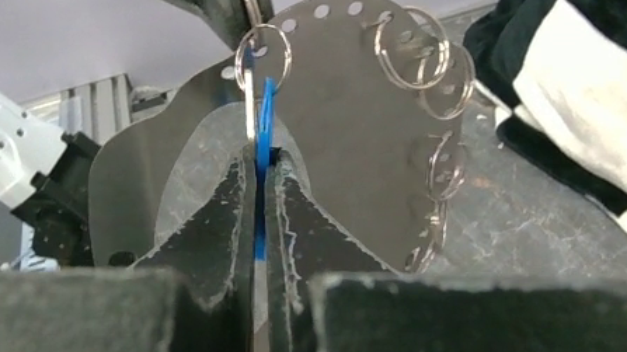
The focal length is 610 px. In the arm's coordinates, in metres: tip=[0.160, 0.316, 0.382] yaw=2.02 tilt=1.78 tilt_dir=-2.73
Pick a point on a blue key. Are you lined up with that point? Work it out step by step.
Blue key: at (261, 132)
Going straight down, the gripper lands at: (262, 162)
Error right in the picture ≈ 0.002 m
Error up in the picture ≈ -0.004 m
Picture right, in the arm's axes = (cos(yaw), sin(yaw)) = (cos(2.02), sin(2.02)) = (-0.434, 0.901)
Picture up, in the arm's axes = (-sin(yaw), cos(yaw)) = (-0.901, -0.434)
Move = error right · picture right + error up · picture up = 0.002 · (-0.434, 0.901) + (-0.004) · (-0.901, -0.434) = (0.003, 0.004) m
Goal = tip + move = (0.160, 0.316) + (0.003, 0.004) = (0.163, 0.320) m
Distance to move = √(0.003² + 0.004²) = 0.005 m
Lined up (within 0.02 m)? 0.005 < 0.02, so yes
